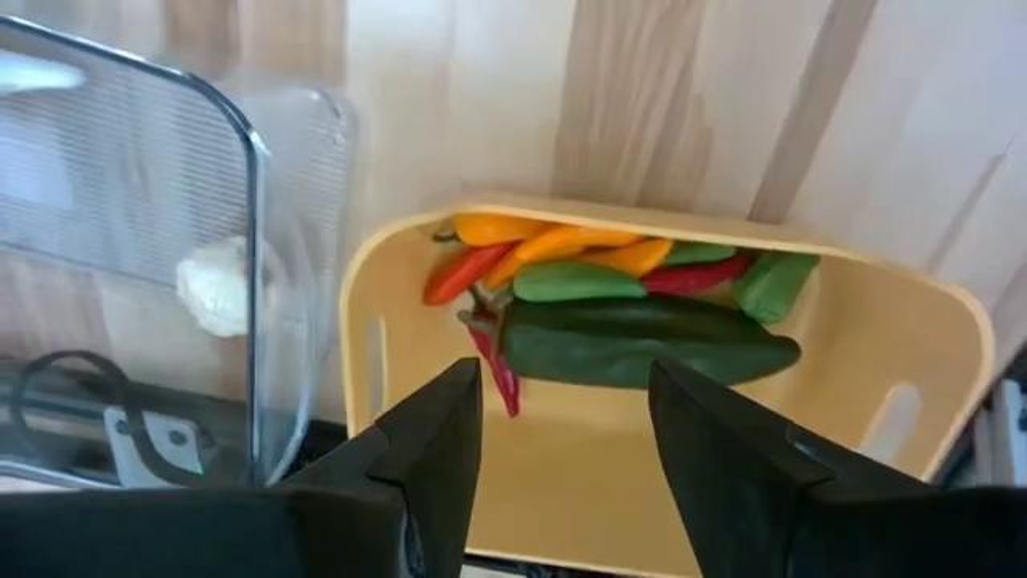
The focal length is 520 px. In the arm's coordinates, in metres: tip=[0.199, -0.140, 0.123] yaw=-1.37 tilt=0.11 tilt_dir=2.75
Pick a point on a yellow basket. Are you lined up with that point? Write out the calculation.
Yellow basket: pixel (947, 321)
Going straight down, the gripper lands at: (561, 229)
Offset right in the image ≈ 0.120 m
Offset up in the image ≈ -0.012 m
Image right, in the arm's axes = (cos(yaw), sin(yaw)) = (cos(-1.37), sin(-1.37)) = (0.199, -0.980)
Image up, in the arm's axes = (-sin(yaw), cos(yaw)) = (0.980, 0.199)
Move = offset right × image right + offset up × image up = 0.120 × (0.199, -0.980) + (-0.012) × (0.980, 0.199) = (0.012, -0.120) m
New position = tip + move = (0.199, -0.140) + (0.012, -0.120) = (0.211, -0.260) m
Length of the move = √(0.012² + (-0.120)²) = 0.121 m
Lined up (within 0.02 m)? 0.121 ≥ 0.02, so no
